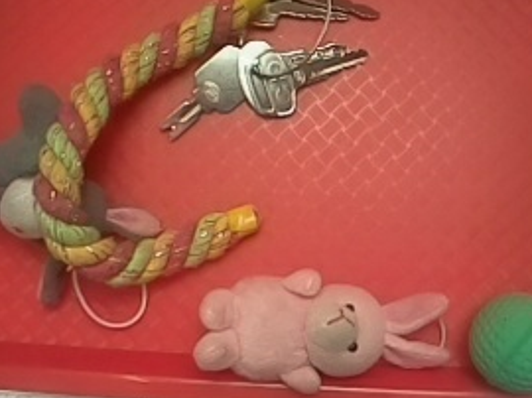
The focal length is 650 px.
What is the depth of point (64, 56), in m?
0.302
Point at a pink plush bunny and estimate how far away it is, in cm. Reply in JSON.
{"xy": [310, 324], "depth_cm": 26.6}
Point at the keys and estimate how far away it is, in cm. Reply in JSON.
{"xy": [261, 77], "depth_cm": 29.4}
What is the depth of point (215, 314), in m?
0.262
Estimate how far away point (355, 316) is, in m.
0.267
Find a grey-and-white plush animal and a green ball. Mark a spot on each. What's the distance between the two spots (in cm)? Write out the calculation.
Grey-and-white plush animal: at (2, 158), depth ≈ 26.6 cm
Green ball: at (519, 339), depth ≈ 26.1 cm
Gap in the image plane ≈ 22.4 cm
Depth gap = 26.6 - 26.1 = 0.5 cm
Distance = √(gap in the image plane² + depth gap²) = √(22.4² + 0.5²) = 22.4 cm
